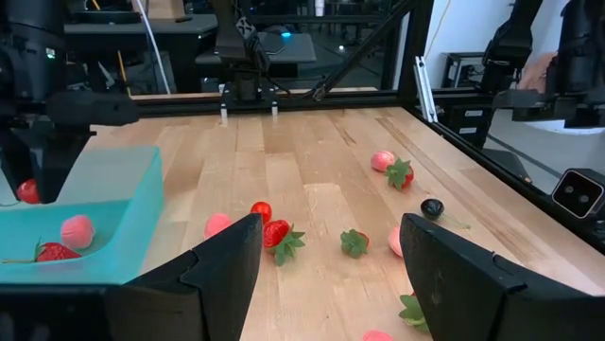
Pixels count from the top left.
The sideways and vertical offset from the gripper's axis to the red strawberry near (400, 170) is 4 inches right and 3 inches down.
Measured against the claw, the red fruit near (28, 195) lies left.
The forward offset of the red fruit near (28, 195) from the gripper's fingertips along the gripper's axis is 6 inches.
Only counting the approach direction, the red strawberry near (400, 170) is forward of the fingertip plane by 11 inches.
